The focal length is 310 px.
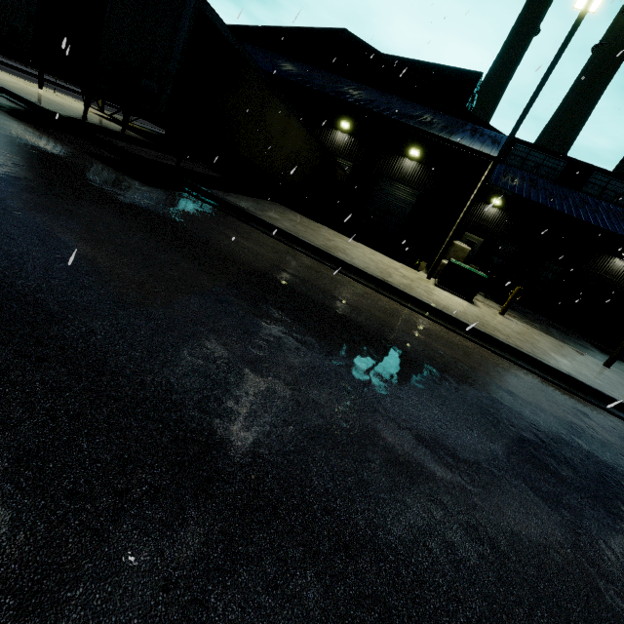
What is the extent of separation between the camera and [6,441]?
1776mm

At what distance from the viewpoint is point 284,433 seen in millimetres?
2658

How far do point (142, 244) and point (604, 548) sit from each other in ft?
22.2

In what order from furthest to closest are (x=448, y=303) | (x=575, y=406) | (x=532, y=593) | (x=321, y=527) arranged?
(x=448, y=303), (x=575, y=406), (x=532, y=593), (x=321, y=527)

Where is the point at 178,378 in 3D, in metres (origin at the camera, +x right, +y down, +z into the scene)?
(-1.16, 0.58, 2.73)

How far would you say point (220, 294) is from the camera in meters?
4.50

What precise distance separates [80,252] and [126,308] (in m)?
1.39

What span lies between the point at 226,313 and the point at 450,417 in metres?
3.21

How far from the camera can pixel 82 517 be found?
161 cm

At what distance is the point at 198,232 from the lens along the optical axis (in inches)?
264

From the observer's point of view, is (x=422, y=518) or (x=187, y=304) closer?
(x=422, y=518)

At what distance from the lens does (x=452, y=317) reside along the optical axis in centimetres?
815

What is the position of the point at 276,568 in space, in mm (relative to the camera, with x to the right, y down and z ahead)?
(-200, 1443, 1752)

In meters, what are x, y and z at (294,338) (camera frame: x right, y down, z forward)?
(-0.23, 0.36, 4.22)

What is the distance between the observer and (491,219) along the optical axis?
79.4ft

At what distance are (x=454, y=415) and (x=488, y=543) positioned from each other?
175 cm

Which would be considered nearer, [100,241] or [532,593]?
[532,593]

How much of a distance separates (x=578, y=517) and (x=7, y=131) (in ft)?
43.3

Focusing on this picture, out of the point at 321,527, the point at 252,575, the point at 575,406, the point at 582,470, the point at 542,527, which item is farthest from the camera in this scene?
the point at 575,406

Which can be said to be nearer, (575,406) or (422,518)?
(422,518)

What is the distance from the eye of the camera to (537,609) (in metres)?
2.16

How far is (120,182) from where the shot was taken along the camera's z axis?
25.5 ft

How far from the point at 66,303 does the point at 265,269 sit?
3.69m
